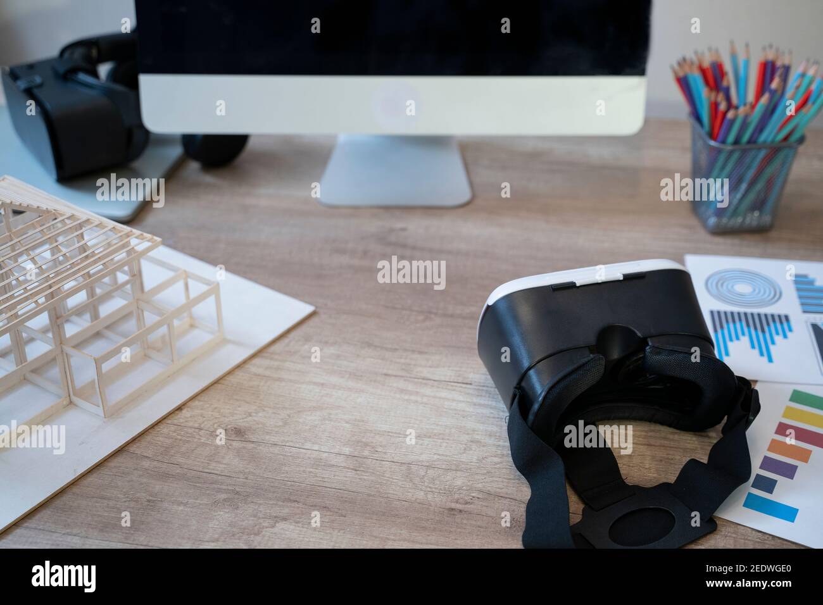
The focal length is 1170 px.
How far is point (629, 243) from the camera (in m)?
1.216
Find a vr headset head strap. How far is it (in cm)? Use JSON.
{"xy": [624, 495], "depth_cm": 92.3}
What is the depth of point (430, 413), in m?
0.994
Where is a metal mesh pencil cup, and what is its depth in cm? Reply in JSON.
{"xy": [741, 183], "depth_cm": 120.7}
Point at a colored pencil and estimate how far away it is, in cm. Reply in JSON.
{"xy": [735, 75], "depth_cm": 119.7}
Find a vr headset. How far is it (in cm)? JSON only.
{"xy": [611, 378], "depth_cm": 95.7}
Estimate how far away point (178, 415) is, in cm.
98.4
